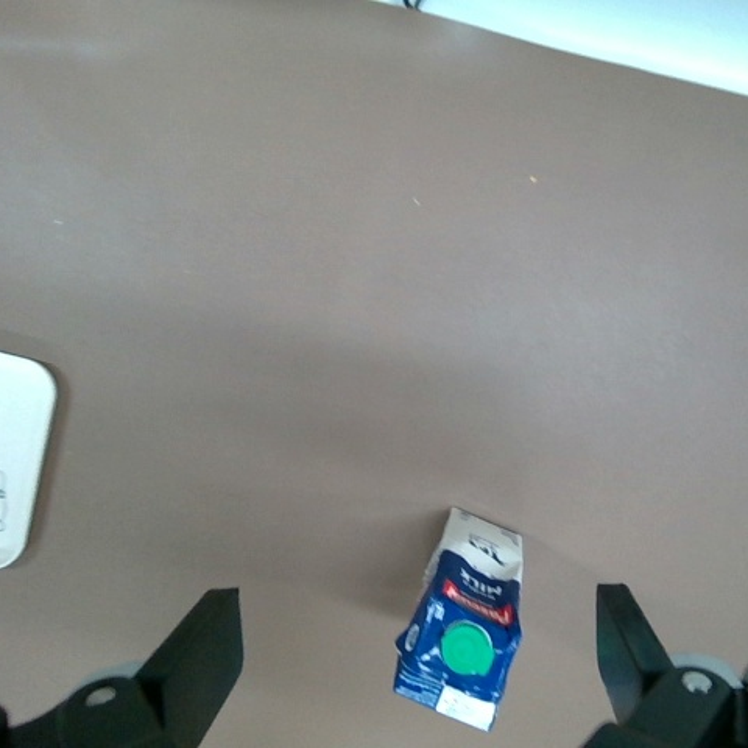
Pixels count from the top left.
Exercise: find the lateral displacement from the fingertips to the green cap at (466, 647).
1.8cm to the right
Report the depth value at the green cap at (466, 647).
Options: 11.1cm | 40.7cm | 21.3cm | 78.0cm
40.7cm
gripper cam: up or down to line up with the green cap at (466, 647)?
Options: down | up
down
